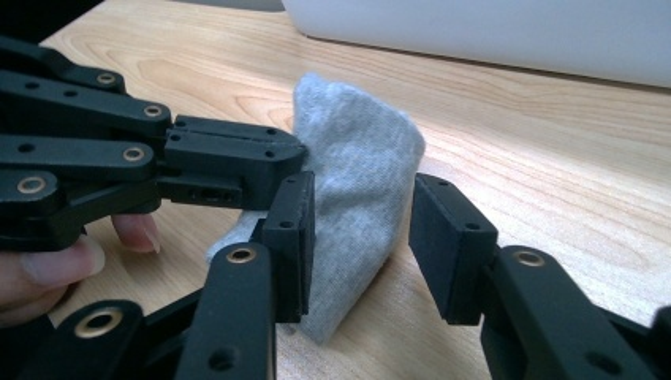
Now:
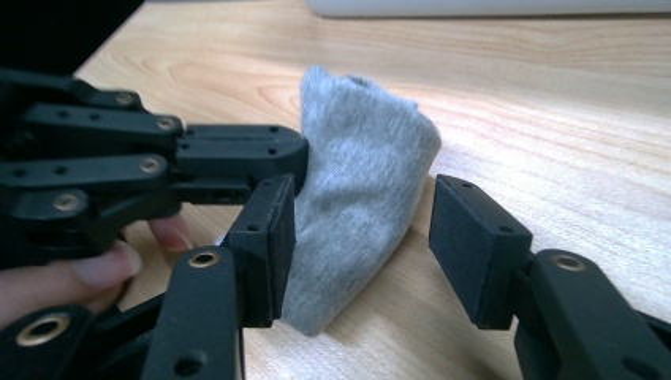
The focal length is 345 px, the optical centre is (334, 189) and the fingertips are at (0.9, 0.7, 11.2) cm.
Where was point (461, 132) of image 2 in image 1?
[437, 165]
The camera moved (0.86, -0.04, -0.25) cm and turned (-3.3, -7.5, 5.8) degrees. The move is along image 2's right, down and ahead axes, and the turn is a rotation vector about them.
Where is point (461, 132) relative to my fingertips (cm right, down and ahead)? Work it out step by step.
Same point in image 1: (437, 165)
Lens distortion: small
With the camera's turn undone = (437, 165) rotated by (3.3, 7.5, -5.8) degrees = (485, 130)
Disparity in x = 485 - 461 = 24 px
Pixels from centre = 485 - 334 = 151 px
Depth = (focal length * move right - pixels from centre * move ahead) / disparity = (345 * 0.86 - 151 * (-0.25)) / 24 = (296.7 - (-37.75)) / 24 = 334.45 / 24 = 13.9 cm
Right of the camera = (x - centre x) * depth / focal length = (461 - 334) * 13.9 / 345 = 5.1 cm
Down from the camera = (y - centre y) * depth / focal length = (132 - 189) * 13.9 / 345 = -2.3 cm
From the fingertips = (right, down, depth) - fingertips = (5.1, -2.3, 13.9) - (0.9, 0.7, 11.2) = (4.2, -3.0, 2.7) cm
Between the fingers? no
